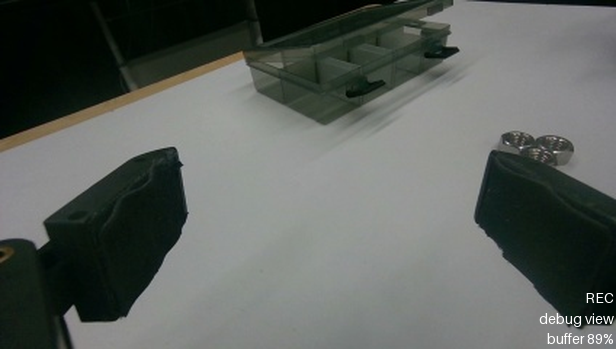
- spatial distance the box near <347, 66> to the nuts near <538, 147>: 16.8 cm.
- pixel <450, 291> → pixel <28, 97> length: 175.1 cm.
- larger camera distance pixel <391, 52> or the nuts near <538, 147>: Pixel <391, 52>.
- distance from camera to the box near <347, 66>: 29.7 cm.
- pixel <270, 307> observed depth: 16.2 cm.
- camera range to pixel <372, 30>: 35.4 cm.
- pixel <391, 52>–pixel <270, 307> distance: 25.4 cm.
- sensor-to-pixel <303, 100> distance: 30.5 cm.
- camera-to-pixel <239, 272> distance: 18.1 cm.
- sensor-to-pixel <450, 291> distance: 15.7 cm.
